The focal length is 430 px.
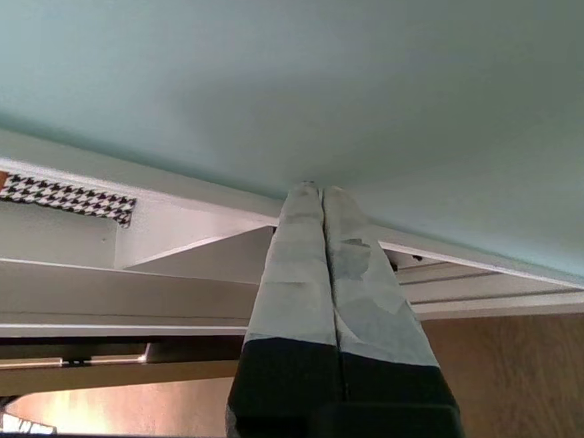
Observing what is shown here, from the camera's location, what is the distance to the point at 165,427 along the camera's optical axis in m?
1.583

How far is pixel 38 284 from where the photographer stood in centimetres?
77.5

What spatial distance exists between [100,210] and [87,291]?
0.566 feet

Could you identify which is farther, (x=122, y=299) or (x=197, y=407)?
(x=197, y=407)

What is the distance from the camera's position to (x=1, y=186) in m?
0.680

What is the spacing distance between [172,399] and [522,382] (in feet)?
4.068

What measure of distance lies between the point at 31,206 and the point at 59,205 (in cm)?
6.8

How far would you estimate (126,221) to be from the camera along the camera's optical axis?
0.824 meters

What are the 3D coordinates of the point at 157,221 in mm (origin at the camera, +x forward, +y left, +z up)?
(749, 238, -4)

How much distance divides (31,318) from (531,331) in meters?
0.915

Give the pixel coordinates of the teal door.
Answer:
(318, 77)

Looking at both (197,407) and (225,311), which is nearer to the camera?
(225,311)

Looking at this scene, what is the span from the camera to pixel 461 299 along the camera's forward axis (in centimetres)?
81.5

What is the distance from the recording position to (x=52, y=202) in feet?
2.408

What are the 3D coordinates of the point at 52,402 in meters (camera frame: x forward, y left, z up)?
(2.608, 1.496, -1.143)

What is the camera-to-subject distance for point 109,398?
196.5 cm

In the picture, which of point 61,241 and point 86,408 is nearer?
point 61,241

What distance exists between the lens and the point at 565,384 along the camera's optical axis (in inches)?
29.14
